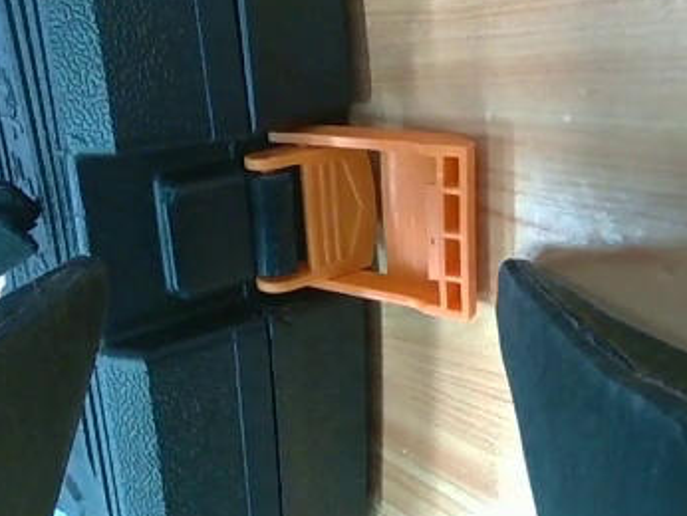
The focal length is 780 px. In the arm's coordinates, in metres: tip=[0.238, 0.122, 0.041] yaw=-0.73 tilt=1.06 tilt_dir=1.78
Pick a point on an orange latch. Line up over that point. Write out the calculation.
Orange latch: pixel (425, 270)
Going straight down, the gripper lands at: (413, 243)
Offset right in the picture ~ 0.003 m
Offset up in the picture ~ -0.005 m
Picture right, in the arm's axes = (cos(yaw), sin(yaw)) = (cos(-0.73), sin(-0.73)) = (0.745, -0.667)
Picture up, in the arm's axes = (-sin(yaw), cos(yaw)) = (0.667, 0.745)
Move = offset right * picture right + offset up * picture up = 0.003 * (0.745, -0.667) + (-0.005) * (0.667, 0.745) = (-0.001, -0.006) m
Target = tip + move = (0.238, 0.122) + (-0.001, -0.006) = (0.237, 0.116) m
Length of the move = sqrt((-0.001)**2 + (-0.006)**2) = 0.006 m
Lined up to begin with (within 0.02 m)? 0.006 < 0.02, so yes
